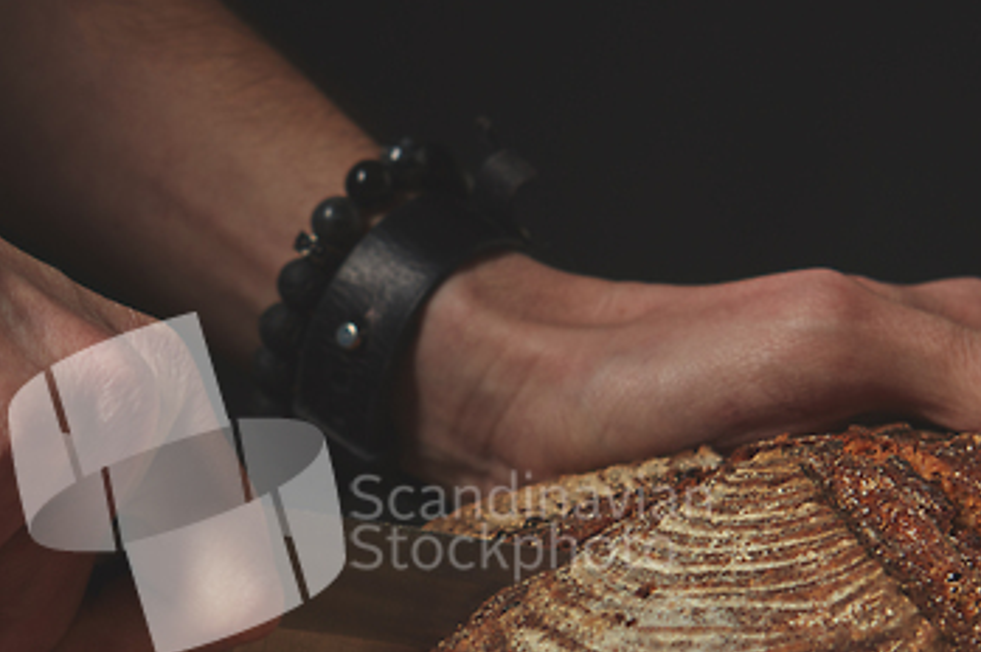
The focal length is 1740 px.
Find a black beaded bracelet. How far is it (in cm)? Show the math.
Pixel: (378, 285)
Edges: (293, 411), (496, 150)
Apparent span = √((496 - 293)² + (411 - 150)²) = 331 px
Real span ≈ 8.3 cm
Depth = focal length × real span / apparent span = 1740 × 8.3 / 331 = 43.6 cm
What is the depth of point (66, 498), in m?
0.312
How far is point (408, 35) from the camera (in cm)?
58.9
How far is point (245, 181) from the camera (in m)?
0.473
